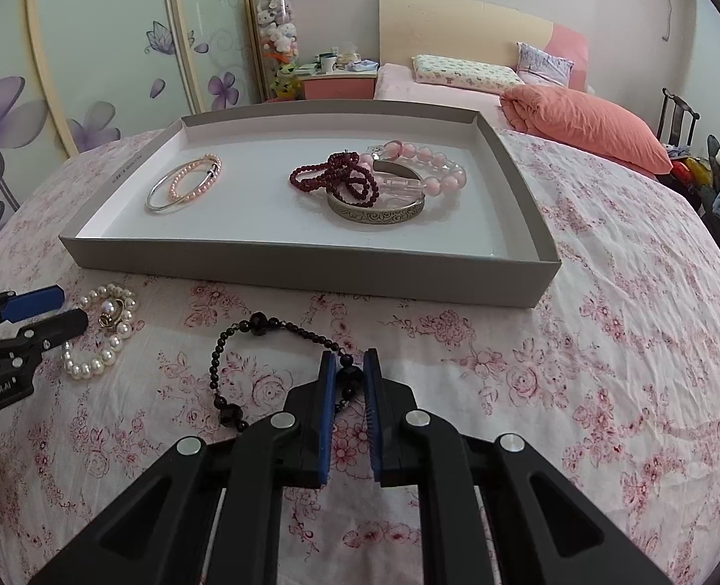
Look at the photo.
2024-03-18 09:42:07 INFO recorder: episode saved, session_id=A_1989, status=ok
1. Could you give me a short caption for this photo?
A gripper reaches for jewellery beside a shallow box in a bedroom.
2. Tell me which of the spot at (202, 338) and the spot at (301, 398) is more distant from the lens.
That's the spot at (202, 338).
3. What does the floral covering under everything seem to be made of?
It seems to be made of fabric.
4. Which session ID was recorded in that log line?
A_1989
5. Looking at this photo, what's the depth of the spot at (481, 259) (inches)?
Its depth is about 5in.
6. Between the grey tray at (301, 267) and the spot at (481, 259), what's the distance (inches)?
About 3in, straight-line.
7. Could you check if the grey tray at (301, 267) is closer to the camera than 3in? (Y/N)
N
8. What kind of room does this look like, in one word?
Bedroom
